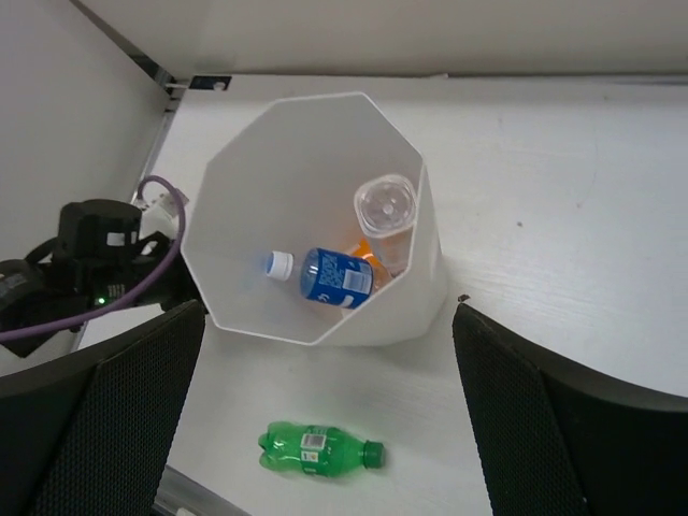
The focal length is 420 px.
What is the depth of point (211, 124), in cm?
82.1
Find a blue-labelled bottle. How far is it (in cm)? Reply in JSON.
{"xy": [335, 278], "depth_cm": 46.7}
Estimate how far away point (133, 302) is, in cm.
46.3
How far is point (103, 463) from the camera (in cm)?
9.0
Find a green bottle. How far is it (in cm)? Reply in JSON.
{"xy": [314, 450], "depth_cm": 50.5}
